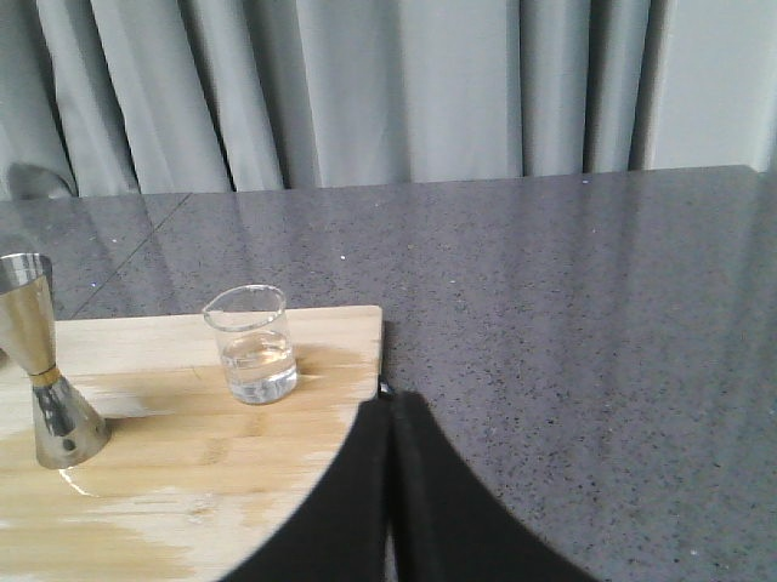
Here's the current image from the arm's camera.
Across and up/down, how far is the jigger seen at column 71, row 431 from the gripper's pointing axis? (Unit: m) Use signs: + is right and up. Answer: (-0.179, -0.128)
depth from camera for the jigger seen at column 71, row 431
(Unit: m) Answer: 0.337
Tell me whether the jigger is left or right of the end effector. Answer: left
